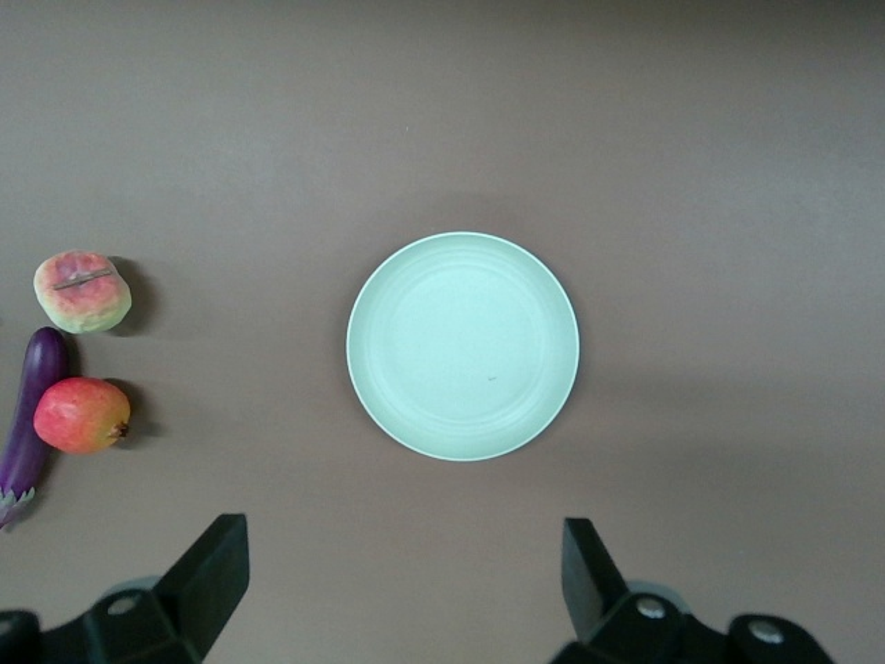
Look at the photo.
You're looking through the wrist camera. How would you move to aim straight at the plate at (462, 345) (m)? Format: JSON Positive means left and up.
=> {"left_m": -0.031, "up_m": 0.004}
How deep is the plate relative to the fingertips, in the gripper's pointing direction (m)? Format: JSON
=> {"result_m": 0.384}
